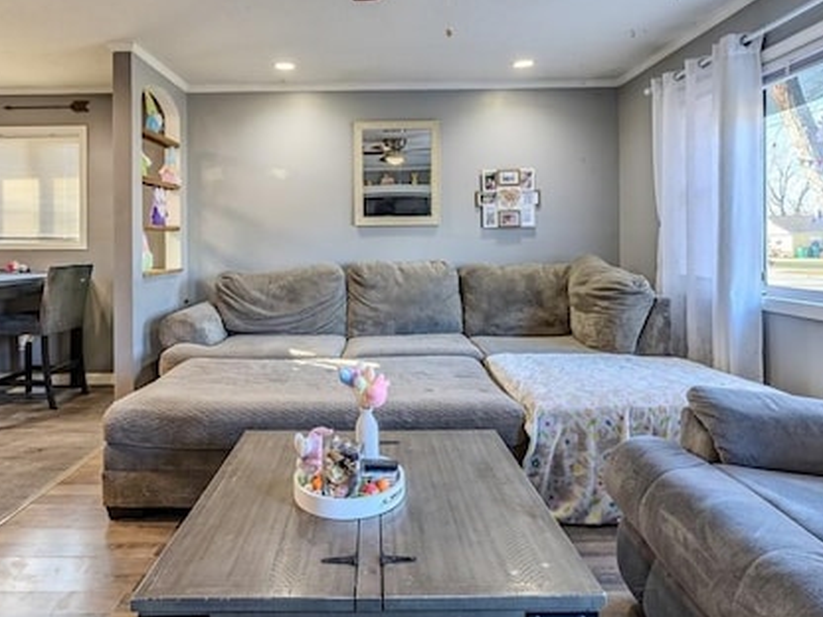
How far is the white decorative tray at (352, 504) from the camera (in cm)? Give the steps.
Edge pixels: (293, 498), (406, 492)
Actual size ≈ 29.4 cm
Size in the image = √((406 − 293)² + (498 − 492)²) = 113 px
Focal length ≈ 570 px
Depth = focal length × actual size ÷ size in the image = 570 × 29.4 ÷ 113 = 148.3 cm
